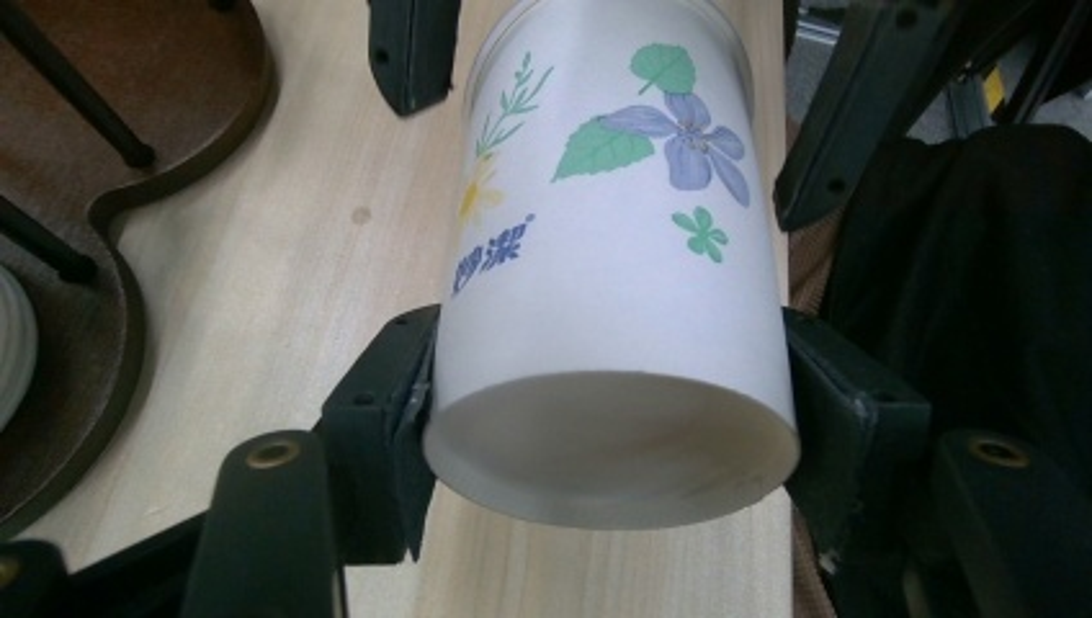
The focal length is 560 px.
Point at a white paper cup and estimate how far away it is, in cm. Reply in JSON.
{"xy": [611, 423], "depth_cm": 6.6}
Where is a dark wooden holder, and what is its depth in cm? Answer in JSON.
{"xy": [168, 55], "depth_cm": 17.8}
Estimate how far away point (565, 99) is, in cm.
7.8
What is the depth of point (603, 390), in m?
0.061
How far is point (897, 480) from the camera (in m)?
0.064
